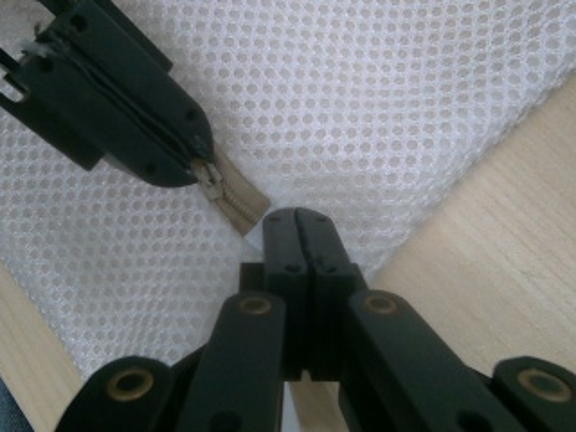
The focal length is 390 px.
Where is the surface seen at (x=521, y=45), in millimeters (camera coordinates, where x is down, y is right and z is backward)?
(-45, 62, -108)

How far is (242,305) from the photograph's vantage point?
2.55 inches

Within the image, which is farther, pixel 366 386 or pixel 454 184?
pixel 454 184

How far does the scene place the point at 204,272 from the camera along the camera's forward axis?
10.9 cm

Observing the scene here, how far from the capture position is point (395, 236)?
0.109 m

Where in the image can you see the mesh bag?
[380, 99]

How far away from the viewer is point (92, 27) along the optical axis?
7.2 cm

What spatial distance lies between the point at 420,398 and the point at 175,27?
0.390 ft

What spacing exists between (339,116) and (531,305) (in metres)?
0.072

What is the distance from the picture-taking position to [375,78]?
116mm

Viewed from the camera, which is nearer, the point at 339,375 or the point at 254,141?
the point at 339,375

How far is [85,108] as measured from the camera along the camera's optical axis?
0.236 ft

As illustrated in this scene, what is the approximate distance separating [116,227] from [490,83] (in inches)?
4.53

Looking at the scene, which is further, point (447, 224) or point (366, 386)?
point (447, 224)

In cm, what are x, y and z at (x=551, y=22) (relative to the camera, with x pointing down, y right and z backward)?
(-5.0, 6.8, -10.7)

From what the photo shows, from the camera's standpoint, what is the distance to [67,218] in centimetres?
12.0

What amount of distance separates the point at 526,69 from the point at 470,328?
0.070m

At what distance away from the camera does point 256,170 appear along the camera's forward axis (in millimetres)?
116
